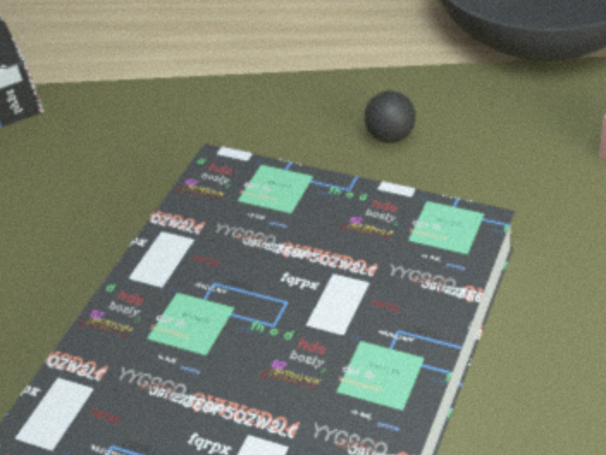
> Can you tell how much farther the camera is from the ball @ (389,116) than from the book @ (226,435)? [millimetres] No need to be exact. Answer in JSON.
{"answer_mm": 130}
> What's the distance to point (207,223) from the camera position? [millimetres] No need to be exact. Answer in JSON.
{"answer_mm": 507}
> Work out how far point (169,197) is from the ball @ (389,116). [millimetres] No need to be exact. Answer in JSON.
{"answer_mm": 124}
